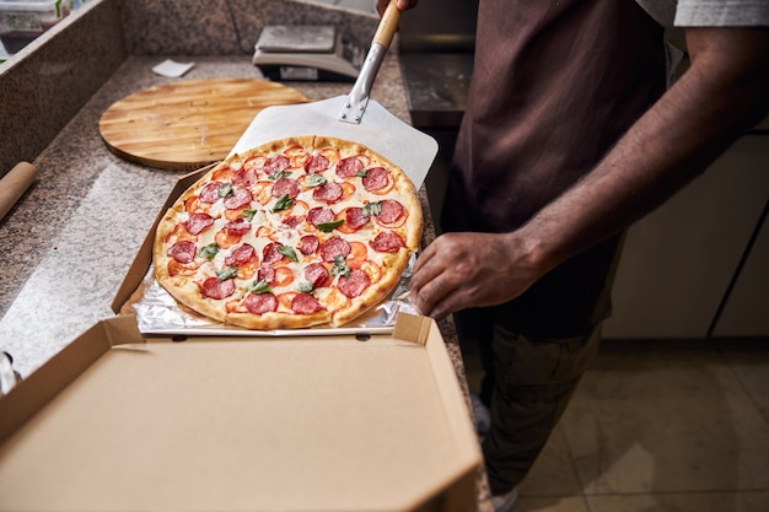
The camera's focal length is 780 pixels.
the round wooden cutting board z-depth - 1215 mm
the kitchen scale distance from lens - 1361 mm
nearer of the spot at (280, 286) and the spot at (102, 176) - The spot at (280, 286)
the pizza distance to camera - 1001 mm
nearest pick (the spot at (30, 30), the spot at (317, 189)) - The spot at (317, 189)
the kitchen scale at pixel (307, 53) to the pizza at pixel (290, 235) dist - 486 mm
